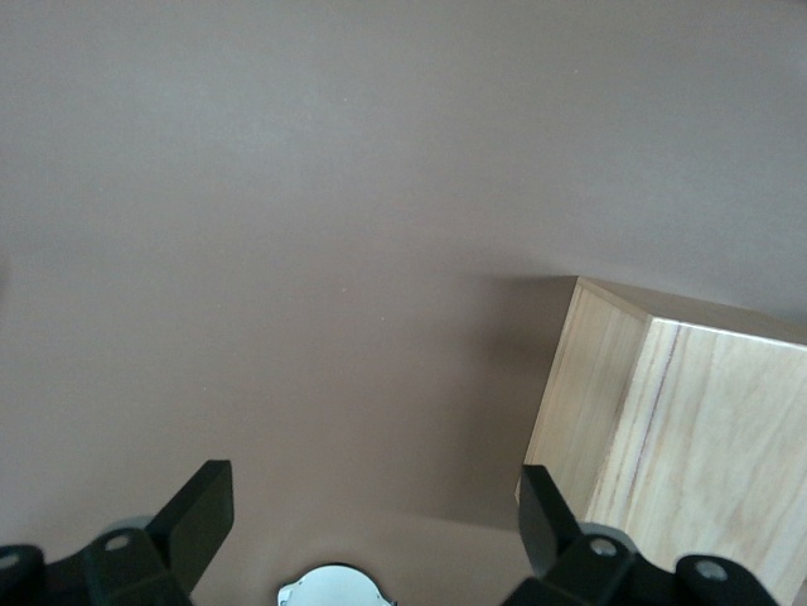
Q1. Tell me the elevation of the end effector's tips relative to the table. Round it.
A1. 0.52 m

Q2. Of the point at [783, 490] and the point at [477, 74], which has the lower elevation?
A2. The point at [477, 74]

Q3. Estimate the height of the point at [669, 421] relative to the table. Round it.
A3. 0.21 m

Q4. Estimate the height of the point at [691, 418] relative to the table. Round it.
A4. 0.21 m

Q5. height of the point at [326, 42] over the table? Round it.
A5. 0.00 m

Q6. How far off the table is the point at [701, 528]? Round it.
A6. 0.21 m

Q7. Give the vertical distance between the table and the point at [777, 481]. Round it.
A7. 0.21 m

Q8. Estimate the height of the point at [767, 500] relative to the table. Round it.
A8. 0.21 m

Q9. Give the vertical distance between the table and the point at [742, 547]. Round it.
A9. 0.21 m

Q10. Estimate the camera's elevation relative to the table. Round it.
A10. 0.66 m

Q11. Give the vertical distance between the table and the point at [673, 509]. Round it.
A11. 0.21 m

